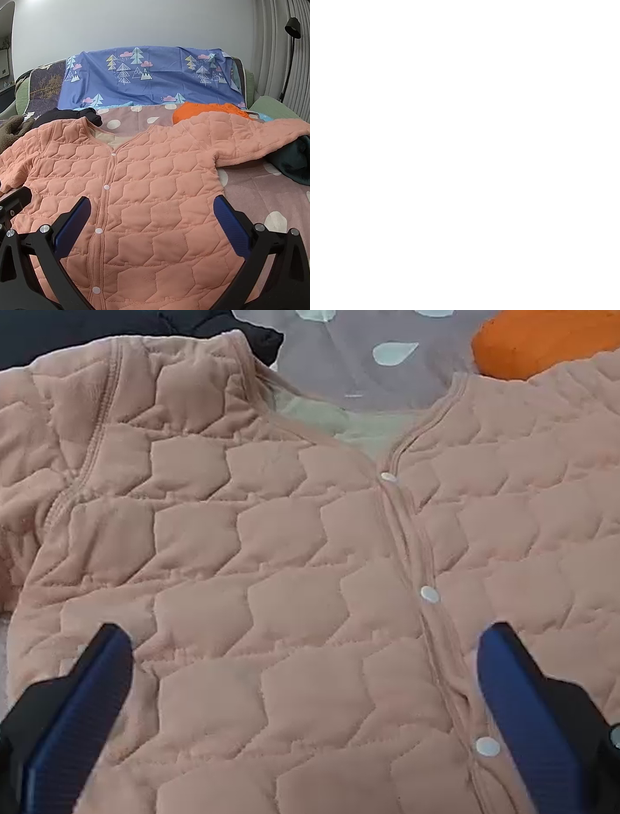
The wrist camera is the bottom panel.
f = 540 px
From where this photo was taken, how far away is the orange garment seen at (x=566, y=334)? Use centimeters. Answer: ~47.9 cm
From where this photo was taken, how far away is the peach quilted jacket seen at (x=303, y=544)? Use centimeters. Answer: ~27.8 cm
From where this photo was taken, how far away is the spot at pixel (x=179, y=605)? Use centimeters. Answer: ~24.7 cm
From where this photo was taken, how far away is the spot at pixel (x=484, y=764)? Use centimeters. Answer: ~20.0 cm
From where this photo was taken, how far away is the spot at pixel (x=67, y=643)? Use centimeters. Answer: ~22.7 cm
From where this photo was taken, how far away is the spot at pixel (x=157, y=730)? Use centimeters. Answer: ~21.3 cm
